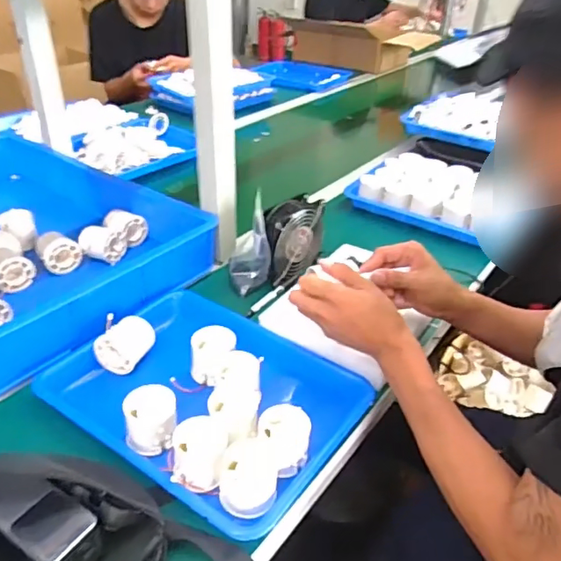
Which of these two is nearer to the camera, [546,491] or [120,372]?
[546,491]

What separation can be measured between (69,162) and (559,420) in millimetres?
948

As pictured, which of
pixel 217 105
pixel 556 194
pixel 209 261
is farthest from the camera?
pixel 209 261

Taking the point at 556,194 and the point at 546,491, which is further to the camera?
the point at 556,194

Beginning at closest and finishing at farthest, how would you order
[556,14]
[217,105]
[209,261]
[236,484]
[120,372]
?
[556,14], [236,484], [120,372], [217,105], [209,261]

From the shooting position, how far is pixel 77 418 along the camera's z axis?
59.2 cm

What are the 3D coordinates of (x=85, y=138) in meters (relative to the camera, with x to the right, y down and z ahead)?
(-0.457, -0.333, 1.264)

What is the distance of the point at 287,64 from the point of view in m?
2.021

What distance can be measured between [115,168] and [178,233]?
418 mm

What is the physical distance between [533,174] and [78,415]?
0.561m

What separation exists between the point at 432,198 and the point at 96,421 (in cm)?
71.5

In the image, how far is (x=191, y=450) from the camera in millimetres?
545

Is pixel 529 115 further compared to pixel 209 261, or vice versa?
pixel 209 261

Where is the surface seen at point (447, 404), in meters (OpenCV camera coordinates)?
(0.176, 0.132, 0.569)

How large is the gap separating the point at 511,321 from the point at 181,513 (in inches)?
17.45

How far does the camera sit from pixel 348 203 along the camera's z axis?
1.110 metres

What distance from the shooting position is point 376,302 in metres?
0.620

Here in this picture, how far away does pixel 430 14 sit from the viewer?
2422mm

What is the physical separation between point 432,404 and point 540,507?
13.9 centimetres

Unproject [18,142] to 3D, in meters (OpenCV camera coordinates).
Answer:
(-0.532, -0.280, 1.091)

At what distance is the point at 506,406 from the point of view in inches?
46.89

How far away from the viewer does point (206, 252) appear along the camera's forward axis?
84.7 cm

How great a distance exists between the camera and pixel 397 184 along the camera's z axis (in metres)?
1.056
